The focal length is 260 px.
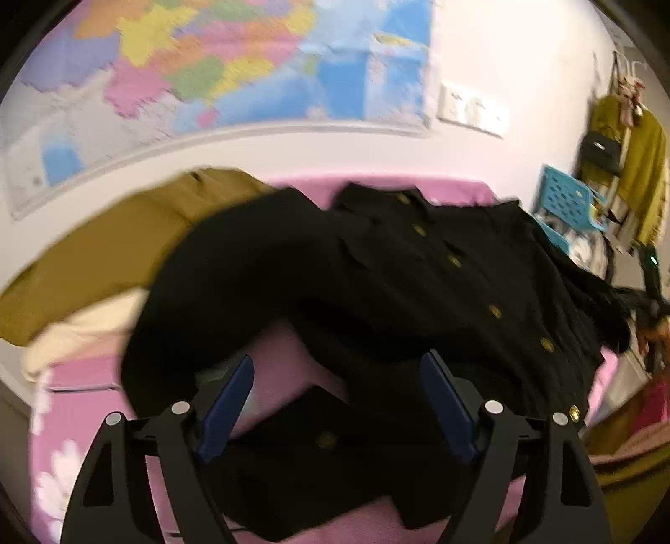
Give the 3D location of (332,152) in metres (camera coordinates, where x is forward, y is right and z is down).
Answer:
(0.453, -0.006, -0.260)

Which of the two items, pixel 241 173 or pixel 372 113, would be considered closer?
pixel 241 173

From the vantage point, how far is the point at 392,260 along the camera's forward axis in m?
0.312

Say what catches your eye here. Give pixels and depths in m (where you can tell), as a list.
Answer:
- bed [84,377]
- shirt [419,285]: 0.284 m
- mustard garment [126,243]: 0.193 m

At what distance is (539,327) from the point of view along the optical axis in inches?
9.31

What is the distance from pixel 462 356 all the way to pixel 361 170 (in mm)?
424

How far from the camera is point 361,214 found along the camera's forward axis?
0.399 meters

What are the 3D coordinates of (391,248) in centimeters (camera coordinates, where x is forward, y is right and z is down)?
(32.9, 7.3, -5.0)

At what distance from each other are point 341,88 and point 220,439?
50.9 centimetres

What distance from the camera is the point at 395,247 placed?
332 mm

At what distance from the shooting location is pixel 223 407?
0.268ft

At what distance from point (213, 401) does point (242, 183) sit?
0.307 meters

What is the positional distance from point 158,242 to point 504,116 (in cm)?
81.5

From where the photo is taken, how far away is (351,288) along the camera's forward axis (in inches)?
10.56

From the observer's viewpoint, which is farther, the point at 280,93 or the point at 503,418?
the point at 280,93

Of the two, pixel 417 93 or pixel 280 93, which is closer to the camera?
pixel 280 93

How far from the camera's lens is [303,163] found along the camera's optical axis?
1.473 feet

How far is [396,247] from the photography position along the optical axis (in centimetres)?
33.1
